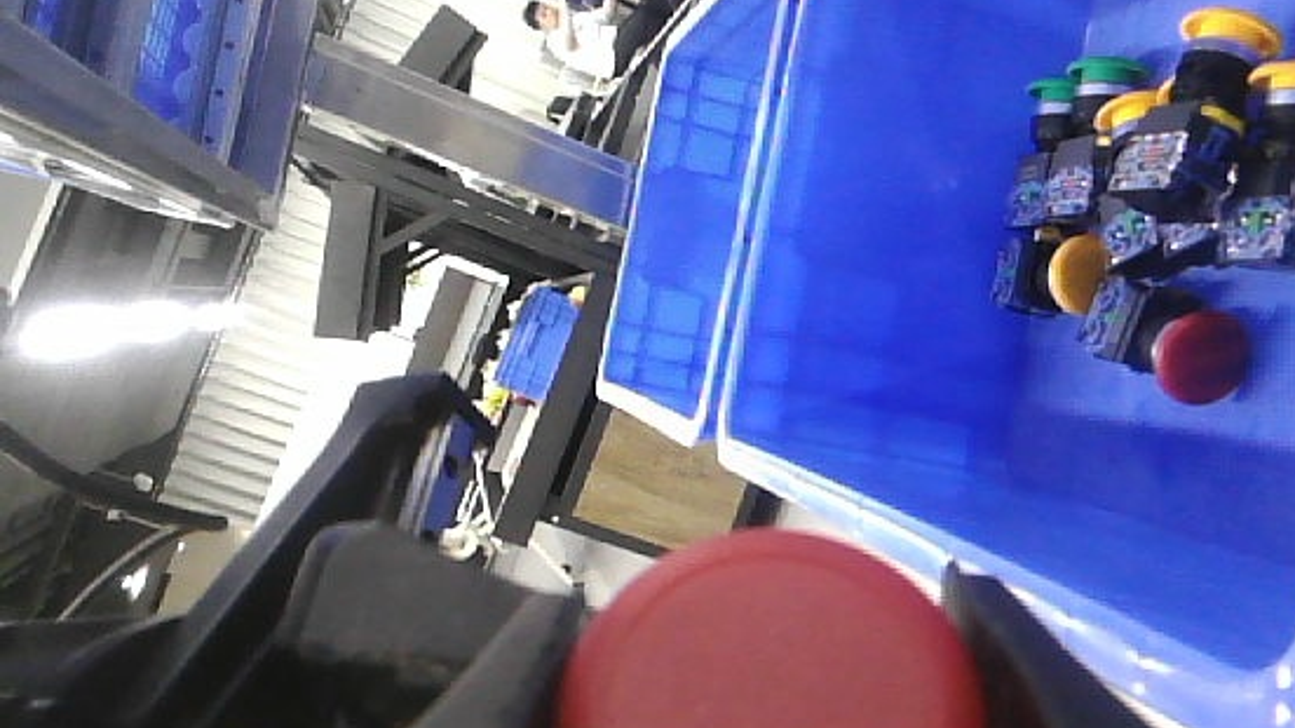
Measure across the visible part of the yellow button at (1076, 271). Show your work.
Real span ≈ 3.6 cm
Endpoints: (1060, 304), (1095, 235)
Span in the image = √((1095 - 1060)² + (304 - 235)²) = 77 px
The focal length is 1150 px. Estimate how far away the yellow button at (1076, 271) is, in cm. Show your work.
Depth = focal length × real span / span in the image = 1150 × 3.6 / 77 = 53.8 cm
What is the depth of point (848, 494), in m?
0.408
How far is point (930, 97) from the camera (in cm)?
60.8
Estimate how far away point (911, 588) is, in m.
0.106
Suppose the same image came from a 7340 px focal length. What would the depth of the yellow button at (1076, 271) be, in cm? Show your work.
Depth = focal length × real span / span in the image = 7340 × 3.6 / 77 = 343.2 cm
